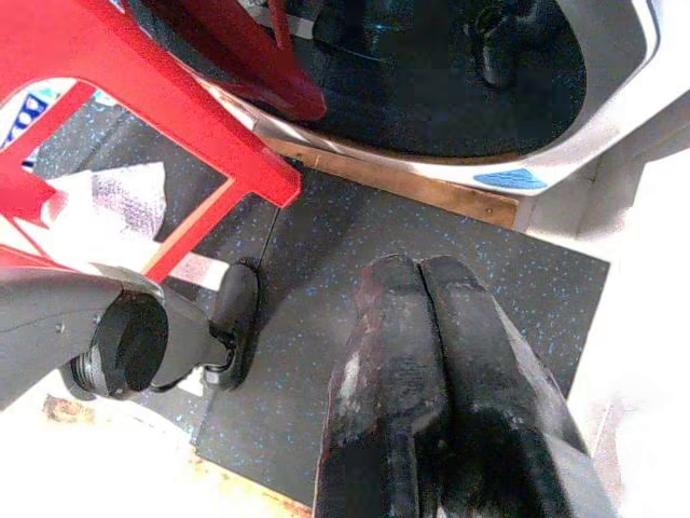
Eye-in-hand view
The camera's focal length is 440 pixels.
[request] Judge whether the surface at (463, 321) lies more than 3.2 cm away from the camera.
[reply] yes
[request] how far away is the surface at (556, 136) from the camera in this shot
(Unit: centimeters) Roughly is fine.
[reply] approximately 39 cm
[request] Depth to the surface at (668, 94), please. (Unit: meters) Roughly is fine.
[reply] approximately 0.32 m
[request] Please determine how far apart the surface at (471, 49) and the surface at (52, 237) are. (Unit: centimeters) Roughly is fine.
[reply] approximately 74 cm
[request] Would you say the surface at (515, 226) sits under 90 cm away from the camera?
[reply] yes
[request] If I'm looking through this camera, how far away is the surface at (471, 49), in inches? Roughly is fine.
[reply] approximately 23 in
